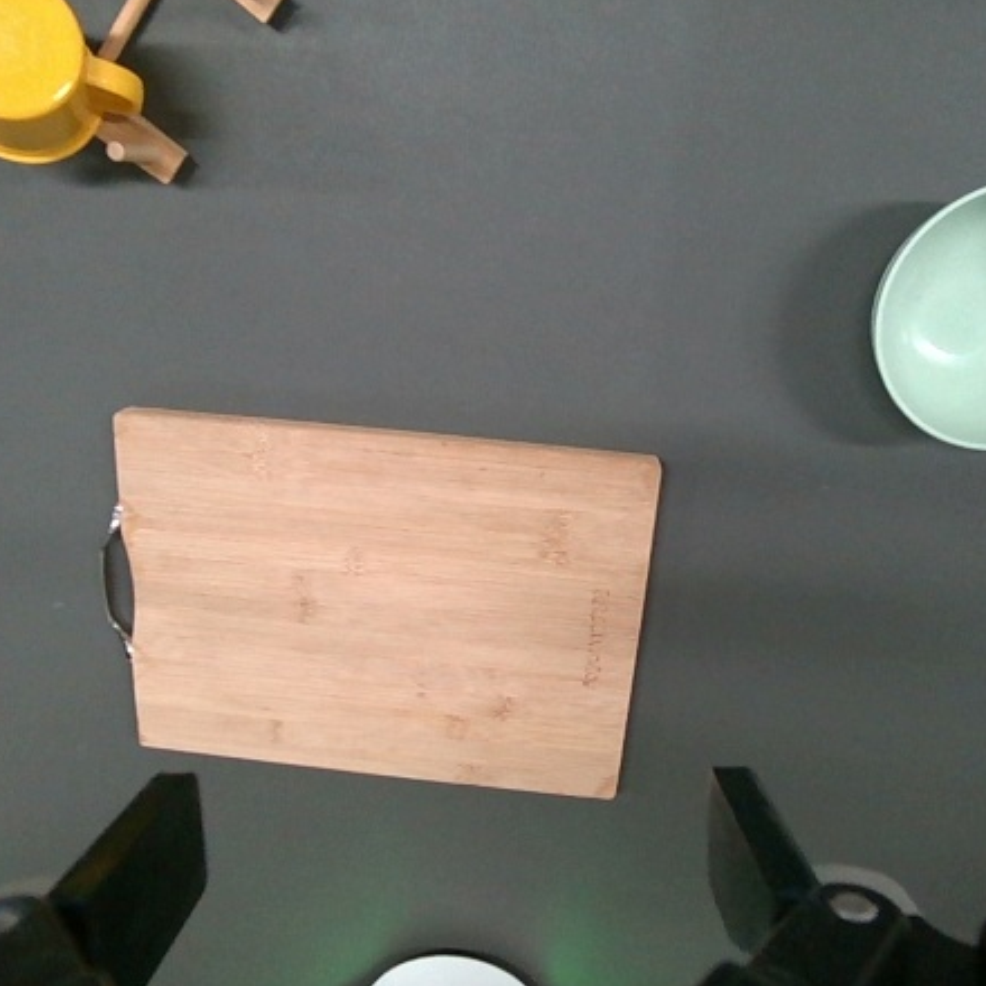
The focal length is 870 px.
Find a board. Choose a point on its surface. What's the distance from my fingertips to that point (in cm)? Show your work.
Where the fingertips would meet: at (458, 826), depth ~ 16.4 cm
Board: at (382, 601), depth ~ 54.8 cm
Ahead = object depth - fingertip depth = 54.8 - 16.4 = 38.4 cm
Right of the fingertips ~ -7.2 cm
Down from the fingertips ~ 0.3 cm
Straight-line distance = sqrt(ahead**2 + right**2 + down**2) = sqrt(38.4**2 + (-7.2)**2 + 0.3**2) = 39.1 cm
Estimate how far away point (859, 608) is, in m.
0.540
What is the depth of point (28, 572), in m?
0.572
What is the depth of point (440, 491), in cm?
52.1
